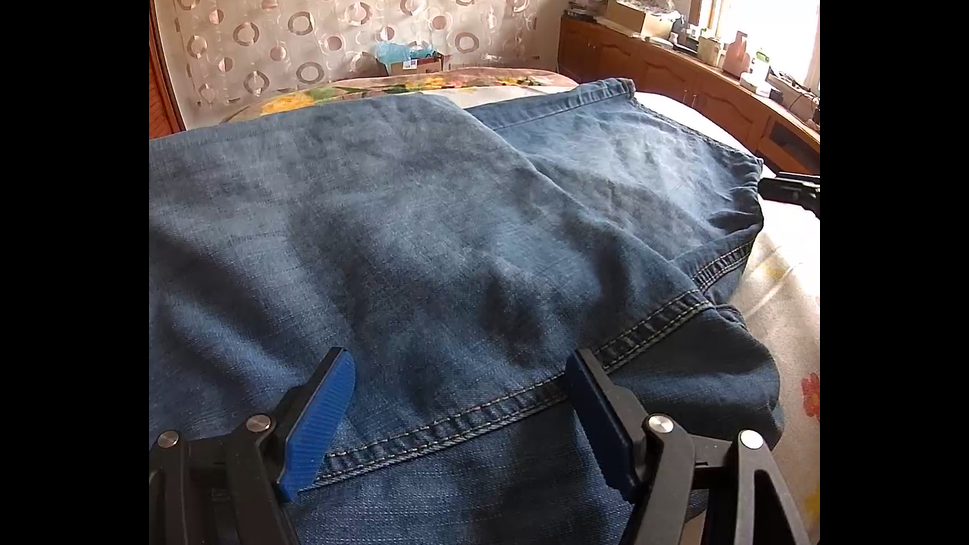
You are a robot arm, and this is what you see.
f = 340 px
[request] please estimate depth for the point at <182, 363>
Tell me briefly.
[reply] Around 7.9 cm.
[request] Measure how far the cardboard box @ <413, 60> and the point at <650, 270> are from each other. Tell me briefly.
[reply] Straight line: 183.5 cm.
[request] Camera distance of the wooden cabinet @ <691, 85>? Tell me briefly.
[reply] The wooden cabinet @ <691, 85> sits about 112.2 cm away.
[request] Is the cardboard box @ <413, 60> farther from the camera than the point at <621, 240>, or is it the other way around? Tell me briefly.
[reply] the cardboard box @ <413, 60>
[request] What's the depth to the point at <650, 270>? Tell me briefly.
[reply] Roughly 12.7 cm.
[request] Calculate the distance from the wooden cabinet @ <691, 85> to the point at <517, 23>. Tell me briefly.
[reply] ~110.6 cm
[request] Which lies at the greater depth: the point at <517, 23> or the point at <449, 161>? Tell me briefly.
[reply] The point at <517, 23> is farther.
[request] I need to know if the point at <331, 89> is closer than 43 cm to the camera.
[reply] No.
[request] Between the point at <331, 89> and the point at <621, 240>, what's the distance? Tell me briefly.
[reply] About 131.3 cm.
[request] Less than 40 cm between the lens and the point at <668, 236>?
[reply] Yes.
